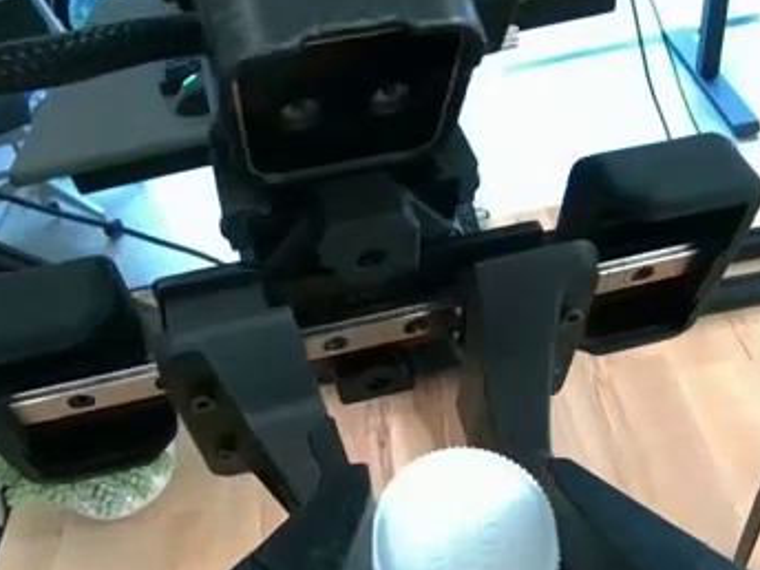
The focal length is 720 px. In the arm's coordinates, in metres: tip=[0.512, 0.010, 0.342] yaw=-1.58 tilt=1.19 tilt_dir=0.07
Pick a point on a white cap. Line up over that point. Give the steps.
White cap: at (460, 551)
Spot straight below the gripper: (461, 491)
Gap right in the image ~ 0.000 m
Gap up in the image ~ -0.014 m
Image right, in the arm's axes = (cos(yaw), sin(yaw)) = (cos(-1.58), sin(-1.58)) = (-0.009, -1.000)
Image up, in the arm's axes = (-sin(yaw), cos(yaw)) = (1.000, -0.009)
Move = gap right * image right + gap up * image up = 0.000 * (-0.009, -1.000) + (-0.014) * (1.000, -0.009) = (-0.014, 0.000) m
Goal = tip + move = (0.512, 0.010) + (-0.014, 0.000) = (0.498, 0.010) m
Distance to move = sqrt((-0.014)**2 + 0.000**2) = 0.014 m
Lined up to begin with (within 0.02 m)? 0.014 < 0.02, so yes
